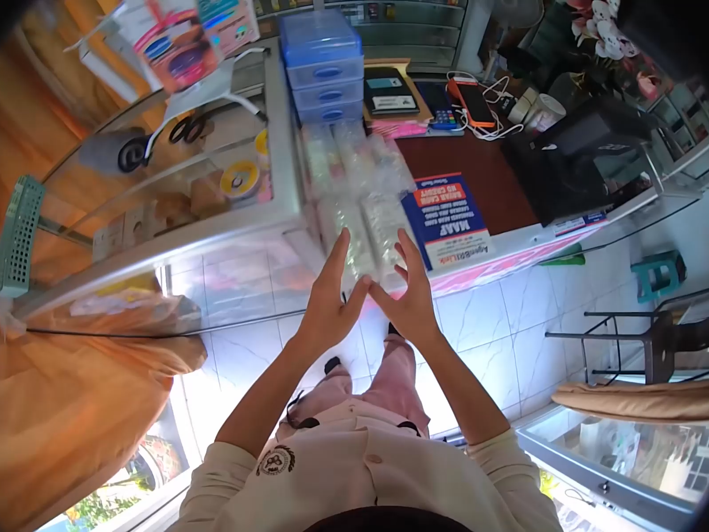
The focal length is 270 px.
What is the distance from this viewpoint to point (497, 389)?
1.150 metres

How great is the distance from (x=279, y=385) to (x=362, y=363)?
94.1 centimetres

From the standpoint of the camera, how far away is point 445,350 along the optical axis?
32.5 centimetres

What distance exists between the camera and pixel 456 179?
557 millimetres

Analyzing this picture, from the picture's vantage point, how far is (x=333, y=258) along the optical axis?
0.339m

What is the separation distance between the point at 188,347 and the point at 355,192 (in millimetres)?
1218

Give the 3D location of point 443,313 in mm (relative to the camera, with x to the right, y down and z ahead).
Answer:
(434, 227, 1265)

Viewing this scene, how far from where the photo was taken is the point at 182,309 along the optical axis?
1.137 m

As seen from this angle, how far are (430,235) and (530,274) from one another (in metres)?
1.112

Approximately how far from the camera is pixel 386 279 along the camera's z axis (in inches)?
18.97

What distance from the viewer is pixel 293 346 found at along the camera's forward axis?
322 mm

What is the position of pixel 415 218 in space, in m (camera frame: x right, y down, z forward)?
(0.121, -0.095, 0.530)

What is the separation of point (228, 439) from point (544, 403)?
4.954 ft

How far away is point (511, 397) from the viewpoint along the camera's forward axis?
1.129m

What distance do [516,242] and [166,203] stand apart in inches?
28.69

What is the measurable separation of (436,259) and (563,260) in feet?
4.223

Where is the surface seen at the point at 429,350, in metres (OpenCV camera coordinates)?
(0.096, 0.106, 0.324)

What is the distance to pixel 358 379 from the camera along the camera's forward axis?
116.8 centimetres
